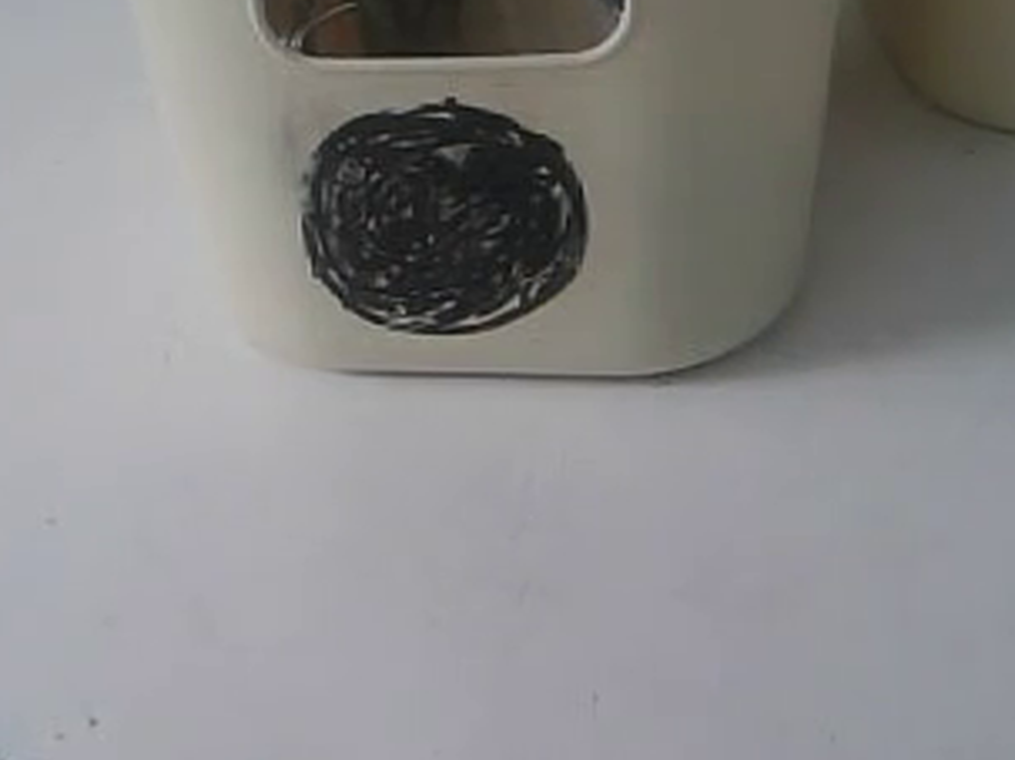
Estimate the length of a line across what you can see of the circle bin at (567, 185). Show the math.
Actual size ≈ 15.9 cm
Opposite edges: (145, 50), (832, 50)
Size in the image = 832 − 145 = 687 px
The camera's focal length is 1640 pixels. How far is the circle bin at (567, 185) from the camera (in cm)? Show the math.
Depth = focal length × actual size / size in the image = 1640 × 15.9 / 687 = 38.0 cm
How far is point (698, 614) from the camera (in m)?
0.369
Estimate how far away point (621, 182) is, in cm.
38.3
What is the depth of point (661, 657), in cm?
35.9
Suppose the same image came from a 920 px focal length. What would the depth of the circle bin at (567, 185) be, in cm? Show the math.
Depth = focal length × actual size / size in the image = 920 × 15.9 / 687 = 21.3 cm
